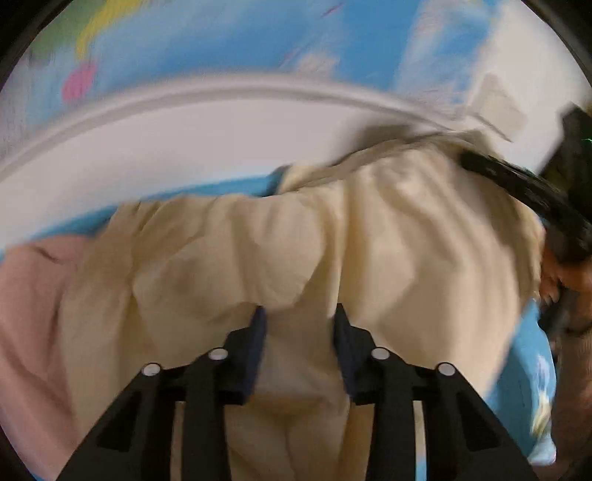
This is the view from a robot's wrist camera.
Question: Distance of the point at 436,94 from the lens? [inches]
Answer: Its depth is about 7 inches.

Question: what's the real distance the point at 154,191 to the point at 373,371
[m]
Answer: It comes to 0.22 metres.

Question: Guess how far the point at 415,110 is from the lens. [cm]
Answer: That's 21 centimetres.

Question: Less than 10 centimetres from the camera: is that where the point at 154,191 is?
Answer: no

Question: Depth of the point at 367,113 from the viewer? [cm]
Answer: Around 20 centimetres.

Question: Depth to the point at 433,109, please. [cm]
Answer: 21 centimetres from the camera.

